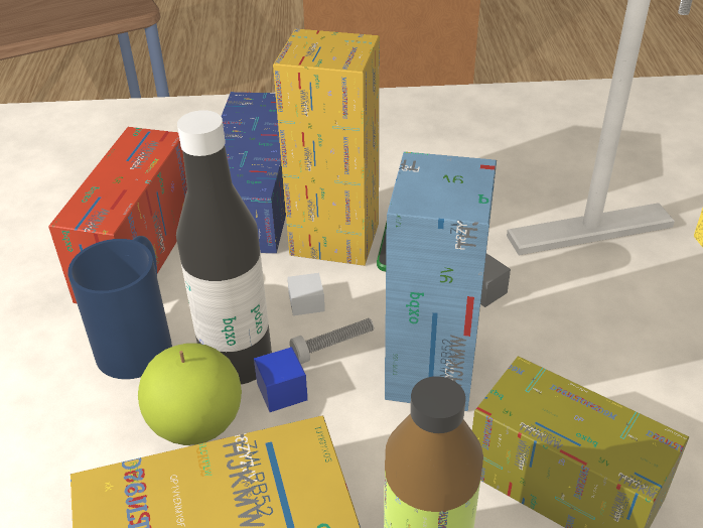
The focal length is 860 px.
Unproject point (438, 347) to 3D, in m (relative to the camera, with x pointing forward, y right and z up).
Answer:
(0.633, 0.064, -0.061)

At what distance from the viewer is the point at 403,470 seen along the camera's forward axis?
1.594 ft

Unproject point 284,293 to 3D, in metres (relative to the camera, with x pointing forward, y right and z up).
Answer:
(0.782, -0.061, -0.027)

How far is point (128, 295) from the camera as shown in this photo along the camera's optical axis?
65.1cm

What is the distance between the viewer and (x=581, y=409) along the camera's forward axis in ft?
1.91

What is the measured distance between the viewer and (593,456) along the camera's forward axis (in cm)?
55.2

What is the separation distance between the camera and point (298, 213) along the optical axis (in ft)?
2.57

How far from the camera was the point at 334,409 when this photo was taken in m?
0.68

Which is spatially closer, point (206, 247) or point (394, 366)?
point (206, 247)

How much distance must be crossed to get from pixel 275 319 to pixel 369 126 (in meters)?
0.19

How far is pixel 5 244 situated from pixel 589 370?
22.28 inches

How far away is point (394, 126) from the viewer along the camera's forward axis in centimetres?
99.3

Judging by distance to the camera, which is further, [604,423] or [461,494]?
[604,423]

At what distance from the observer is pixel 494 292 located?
760 millimetres

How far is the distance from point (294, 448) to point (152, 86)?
2143 millimetres

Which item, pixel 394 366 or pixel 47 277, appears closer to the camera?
pixel 394 366

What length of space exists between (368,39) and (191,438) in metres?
0.35
